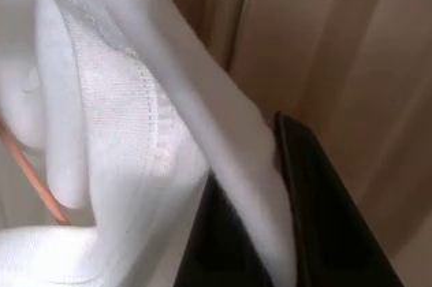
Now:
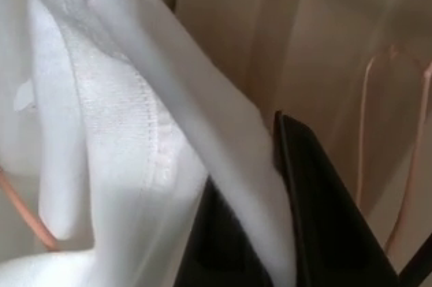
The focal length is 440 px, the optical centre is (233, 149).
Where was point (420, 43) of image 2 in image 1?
out of view
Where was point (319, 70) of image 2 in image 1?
[405, 42]
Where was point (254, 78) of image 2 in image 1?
[330, 50]
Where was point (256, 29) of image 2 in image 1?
out of view
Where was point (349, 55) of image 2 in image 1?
out of view
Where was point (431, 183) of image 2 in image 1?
out of view
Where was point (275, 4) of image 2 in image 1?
out of view
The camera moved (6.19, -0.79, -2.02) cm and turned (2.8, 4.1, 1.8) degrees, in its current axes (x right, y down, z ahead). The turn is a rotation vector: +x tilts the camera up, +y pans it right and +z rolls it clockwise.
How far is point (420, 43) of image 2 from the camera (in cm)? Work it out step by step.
Same point in image 1: out of view, so can't triangulate
Depth: about 53.8 cm
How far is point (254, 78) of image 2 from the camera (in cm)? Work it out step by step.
Same point in image 1: (330, 50)
Lens distortion: small
Without the rotation = (330, 50) rotated by (-2.8, -4.1, -1.8) degrees = (294, 71)
Disparity in x = 294 - 254 = 40 px
Pixels from centre = 294 - 233 = 61 px
Depth = (focal length * move right - pixels from centre * move ahead) / disparity = (440 * 6.19 - 61 * (-2.02)) / 40 = (2723.6 - (-123.22)) / 40 = 2846.82 / 40 = 71.2 cm
